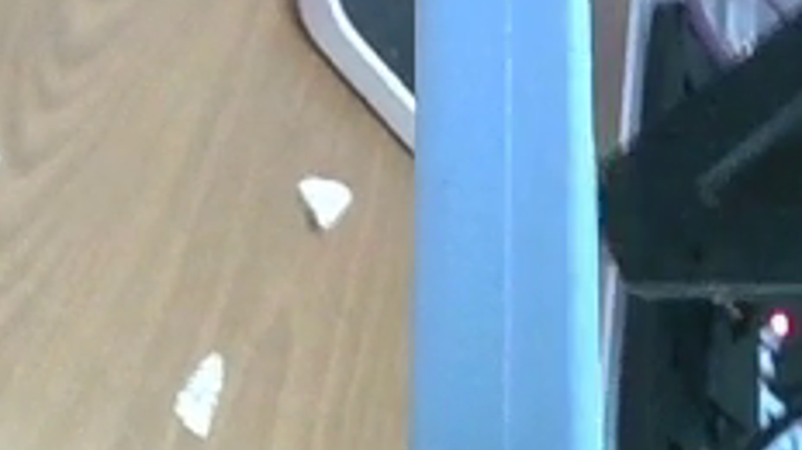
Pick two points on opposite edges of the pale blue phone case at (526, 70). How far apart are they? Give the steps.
Real size ≈ 1.2 cm
Opposite edges: (420, 70), (589, 70)
Size in the image = 589 - 420 = 169 px
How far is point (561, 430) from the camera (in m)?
0.085
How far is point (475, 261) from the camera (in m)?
0.089
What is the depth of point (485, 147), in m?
0.092
